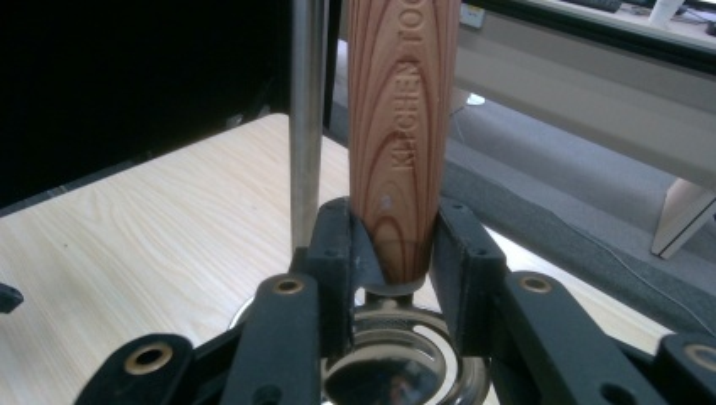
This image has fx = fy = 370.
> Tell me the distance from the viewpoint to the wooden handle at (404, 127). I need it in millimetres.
The depth is 85 millimetres.
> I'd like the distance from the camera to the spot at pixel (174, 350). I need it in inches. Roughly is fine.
I'd estimate 2 inches.
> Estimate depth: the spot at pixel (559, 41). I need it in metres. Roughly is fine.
The spot at pixel (559, 41) sits about 1.31 metres away.
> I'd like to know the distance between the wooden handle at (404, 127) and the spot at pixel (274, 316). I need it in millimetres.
Close to 50 millimetres.
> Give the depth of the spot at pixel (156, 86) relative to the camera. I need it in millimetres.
The camera is 1096 millimetres from the spot at pixel (156, 86).
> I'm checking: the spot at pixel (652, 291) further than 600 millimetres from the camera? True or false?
True.
